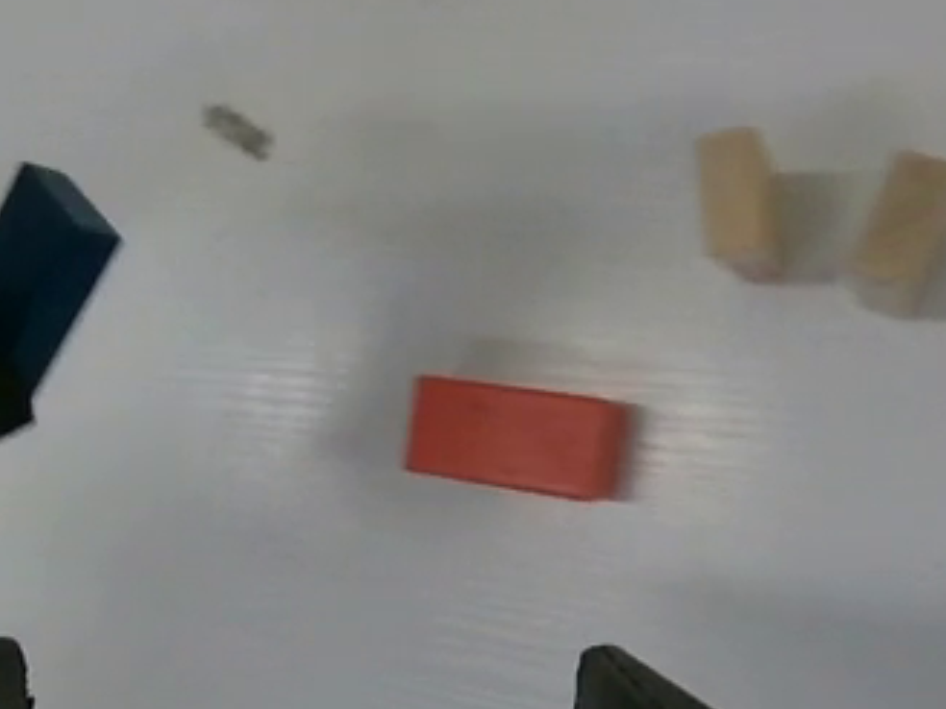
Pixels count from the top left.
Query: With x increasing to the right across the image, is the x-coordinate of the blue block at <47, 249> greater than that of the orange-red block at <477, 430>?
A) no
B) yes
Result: A)
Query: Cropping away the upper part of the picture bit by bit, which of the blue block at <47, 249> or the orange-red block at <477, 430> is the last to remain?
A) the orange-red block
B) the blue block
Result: A)
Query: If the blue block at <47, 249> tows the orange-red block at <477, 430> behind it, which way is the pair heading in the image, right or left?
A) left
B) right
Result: A)
